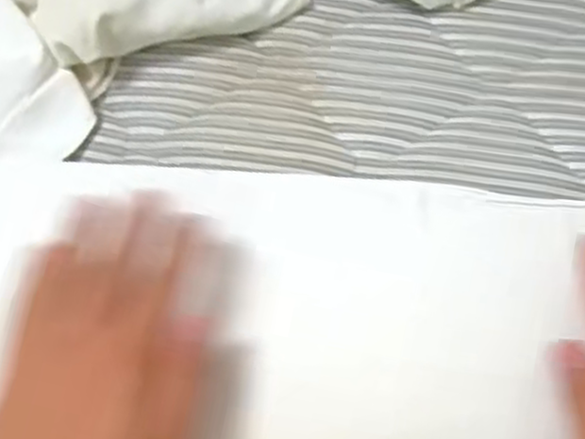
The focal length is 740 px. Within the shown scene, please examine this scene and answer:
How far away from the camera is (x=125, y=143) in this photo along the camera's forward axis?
1.669 feet

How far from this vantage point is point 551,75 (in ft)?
1.635

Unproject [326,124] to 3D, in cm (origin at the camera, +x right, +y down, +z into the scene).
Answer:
(2.5, -6.0, 49.7)

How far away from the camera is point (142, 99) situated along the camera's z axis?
528mm

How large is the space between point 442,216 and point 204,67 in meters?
0.206

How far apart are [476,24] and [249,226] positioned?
0.231 metres

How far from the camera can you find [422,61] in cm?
52.2

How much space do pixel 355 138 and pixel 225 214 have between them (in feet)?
0.357

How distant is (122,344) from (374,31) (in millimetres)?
298

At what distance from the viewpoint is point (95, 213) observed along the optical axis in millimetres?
416

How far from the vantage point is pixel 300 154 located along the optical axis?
48.3 cm

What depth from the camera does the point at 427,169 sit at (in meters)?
0.471

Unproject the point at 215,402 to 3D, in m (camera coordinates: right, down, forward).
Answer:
(-0.040, 0.097, 0.388)

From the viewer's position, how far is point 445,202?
431 millimetres

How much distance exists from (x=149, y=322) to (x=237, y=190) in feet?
0.327

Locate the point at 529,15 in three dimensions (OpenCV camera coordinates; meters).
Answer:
(0.168, -0.141, 0.528)

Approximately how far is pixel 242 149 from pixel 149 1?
108mm

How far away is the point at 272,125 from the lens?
0.500 metres
